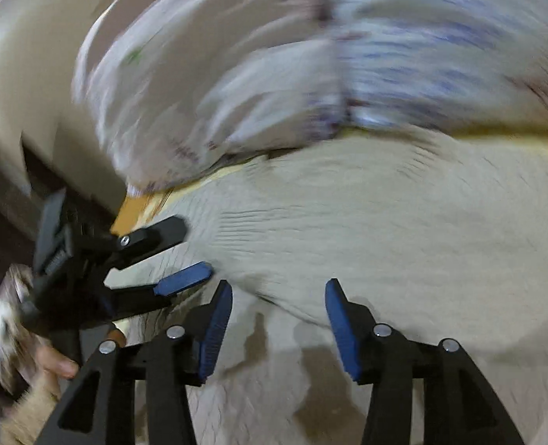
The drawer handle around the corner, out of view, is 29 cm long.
Pick the farther one: pixel column 334, row 319 or pixel column 258, row 24.
That would be pixel column 258, row 24.

For this image, determine the depth of pixel column 401, row 213.
Somewhere near 150 mm.

how far apart pixel column 439, row 335 and the sweater at column 398, row 238
Around 68 mm, point to point.

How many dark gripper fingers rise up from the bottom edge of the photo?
Two dark gripper fingers rise from the bottom edge.

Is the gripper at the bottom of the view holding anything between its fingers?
No, its fingers are open with nothing gripped between them.

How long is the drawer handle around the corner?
29 cm

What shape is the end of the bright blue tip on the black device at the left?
The blue tip has a rounded end.

Given the sweater at column 398, row 238 and pixel column 132, row 340, return the one farther from the camera.
I think pixel column 132, row 340.

